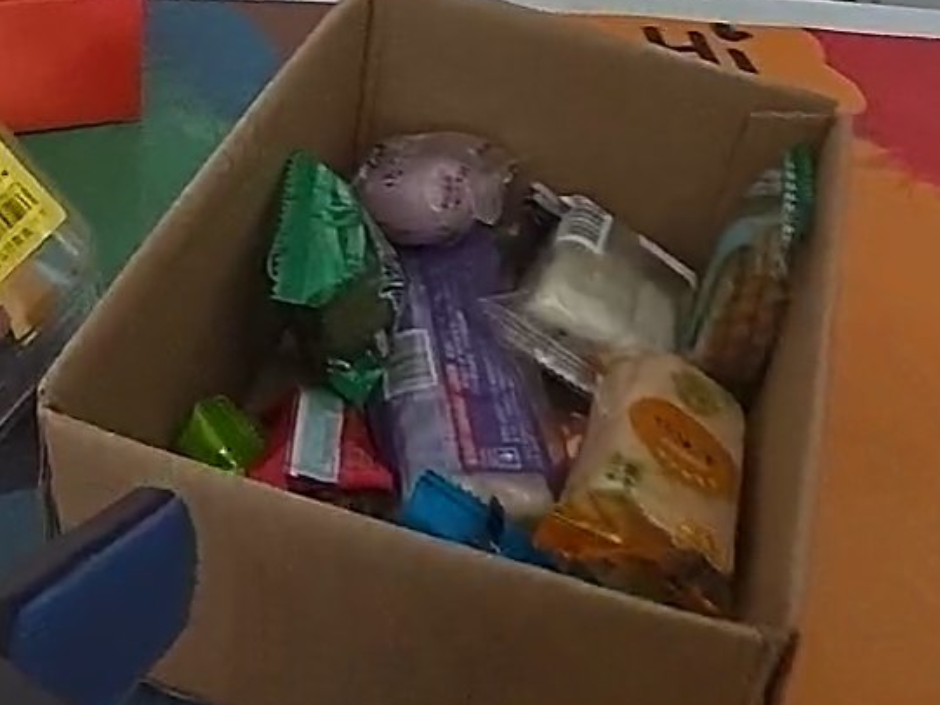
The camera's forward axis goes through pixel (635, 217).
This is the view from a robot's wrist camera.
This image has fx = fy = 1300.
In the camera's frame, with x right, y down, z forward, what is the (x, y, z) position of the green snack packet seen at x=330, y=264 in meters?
(-0.072, 0.018, 0.327)

